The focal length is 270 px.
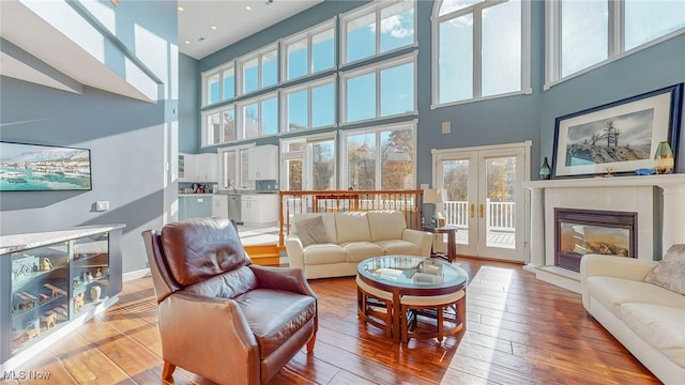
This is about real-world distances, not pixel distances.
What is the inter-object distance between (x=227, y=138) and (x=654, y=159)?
375 inches

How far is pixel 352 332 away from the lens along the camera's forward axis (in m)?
2.44

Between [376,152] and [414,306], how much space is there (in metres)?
4.41

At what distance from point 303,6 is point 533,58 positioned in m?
5.48

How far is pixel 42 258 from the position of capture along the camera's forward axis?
2.45 m

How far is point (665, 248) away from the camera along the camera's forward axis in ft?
8.64

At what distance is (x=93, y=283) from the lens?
2.99m

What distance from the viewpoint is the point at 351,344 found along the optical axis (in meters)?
2.24

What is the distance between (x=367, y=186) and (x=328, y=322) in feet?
13.4

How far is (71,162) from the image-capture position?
328 centimetres

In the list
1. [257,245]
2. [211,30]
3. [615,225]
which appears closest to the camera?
[615,225]

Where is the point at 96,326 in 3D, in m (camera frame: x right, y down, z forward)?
(-2.32, 1.27, 2.59)

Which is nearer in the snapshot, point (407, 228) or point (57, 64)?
point (57, 64)

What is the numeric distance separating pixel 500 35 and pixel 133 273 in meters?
7.00

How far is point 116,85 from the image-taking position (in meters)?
3.41

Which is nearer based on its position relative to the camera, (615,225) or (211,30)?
(615,225)

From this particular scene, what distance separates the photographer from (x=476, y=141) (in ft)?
16.3

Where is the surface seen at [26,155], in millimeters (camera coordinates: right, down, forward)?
(-3371, -394, 2930)

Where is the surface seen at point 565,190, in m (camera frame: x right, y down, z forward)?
(3.06, -0.02, 3.77)

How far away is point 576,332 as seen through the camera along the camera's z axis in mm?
2410

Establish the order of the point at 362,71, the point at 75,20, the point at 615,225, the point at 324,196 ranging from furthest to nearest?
1. the point at 362,71
2. the point at 324,196
3. the point at 615,225
4. the point at 75,20

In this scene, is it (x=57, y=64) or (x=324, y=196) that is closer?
(x=57, y=64)

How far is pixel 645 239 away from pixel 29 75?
6640 mm
